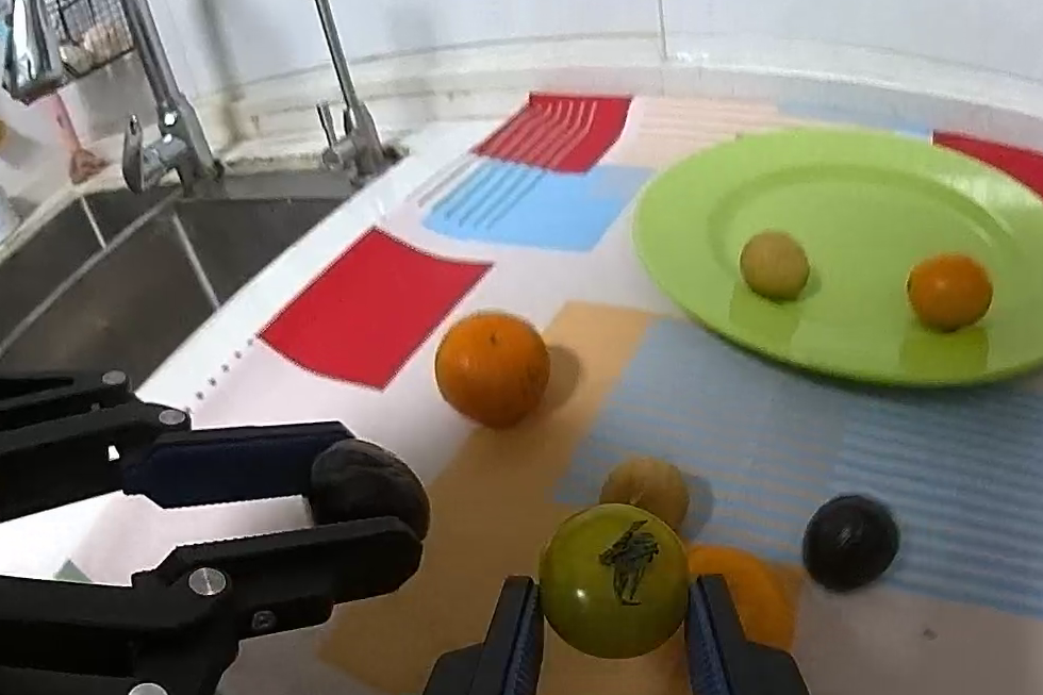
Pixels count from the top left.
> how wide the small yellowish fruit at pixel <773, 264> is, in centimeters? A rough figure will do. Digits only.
3
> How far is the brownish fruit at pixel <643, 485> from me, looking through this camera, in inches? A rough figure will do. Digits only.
7
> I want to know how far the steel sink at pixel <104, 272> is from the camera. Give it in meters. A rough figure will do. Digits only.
0.50
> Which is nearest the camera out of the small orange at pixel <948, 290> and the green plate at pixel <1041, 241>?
small orange
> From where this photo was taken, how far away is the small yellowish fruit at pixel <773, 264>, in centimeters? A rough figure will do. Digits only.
25
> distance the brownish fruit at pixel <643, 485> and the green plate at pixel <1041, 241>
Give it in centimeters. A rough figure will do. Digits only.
24
